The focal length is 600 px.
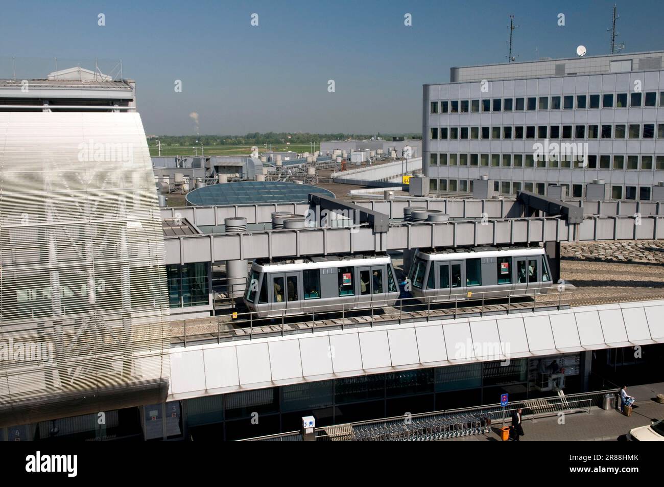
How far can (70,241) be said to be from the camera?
13523 mm

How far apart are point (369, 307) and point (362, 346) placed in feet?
10.2

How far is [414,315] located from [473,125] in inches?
1383

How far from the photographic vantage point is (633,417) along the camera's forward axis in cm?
2070

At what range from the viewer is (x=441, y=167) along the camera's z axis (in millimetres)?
54281

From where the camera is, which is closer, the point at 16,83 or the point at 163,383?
the point at 163,383

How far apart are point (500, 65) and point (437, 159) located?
10.3 meters

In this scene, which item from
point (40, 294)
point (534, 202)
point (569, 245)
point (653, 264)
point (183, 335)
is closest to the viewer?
point (40, 294)

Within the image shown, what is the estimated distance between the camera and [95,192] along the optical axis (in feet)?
46.8

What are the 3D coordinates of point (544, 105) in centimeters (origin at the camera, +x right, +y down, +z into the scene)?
(1696, -1106, 4791)

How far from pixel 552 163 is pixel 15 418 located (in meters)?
44.6

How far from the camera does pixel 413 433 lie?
62.8 feet

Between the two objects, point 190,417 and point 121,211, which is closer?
point 121,211

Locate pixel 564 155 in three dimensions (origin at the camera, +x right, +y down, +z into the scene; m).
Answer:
(18.51, -7.05, 47.81)

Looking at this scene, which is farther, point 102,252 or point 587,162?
point 587,162

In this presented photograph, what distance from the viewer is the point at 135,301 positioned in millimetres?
13930

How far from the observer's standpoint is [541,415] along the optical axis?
67.5 ft

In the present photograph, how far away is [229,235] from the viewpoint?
63.7 feet

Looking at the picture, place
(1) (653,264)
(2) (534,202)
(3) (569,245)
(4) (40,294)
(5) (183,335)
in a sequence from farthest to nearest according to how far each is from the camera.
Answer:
1. (3) (569,245)
2. (1) (653,264)
3. (2) (534,202)
4. (5) (183,335)
5. (4) (40,294)

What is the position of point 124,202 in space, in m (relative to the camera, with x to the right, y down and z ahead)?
(-4.98, -0.98, 14.43)

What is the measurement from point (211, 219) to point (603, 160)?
32941mm

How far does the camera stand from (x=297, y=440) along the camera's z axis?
695 inches

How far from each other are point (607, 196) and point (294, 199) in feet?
81.7
